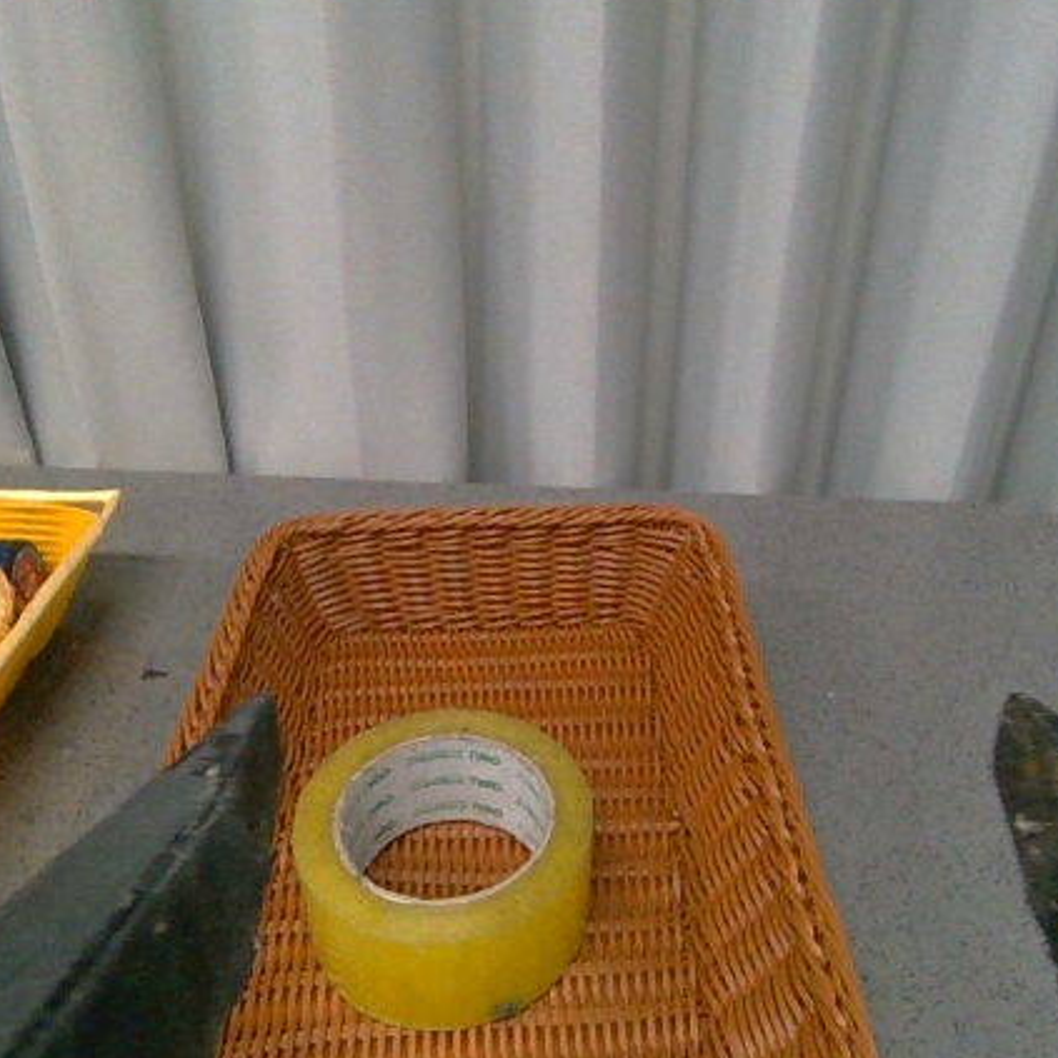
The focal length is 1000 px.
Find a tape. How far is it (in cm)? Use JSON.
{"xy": [426, 964], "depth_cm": 32.3}
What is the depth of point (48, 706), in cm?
50.6
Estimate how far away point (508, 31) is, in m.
0.560
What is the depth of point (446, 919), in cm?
32.3
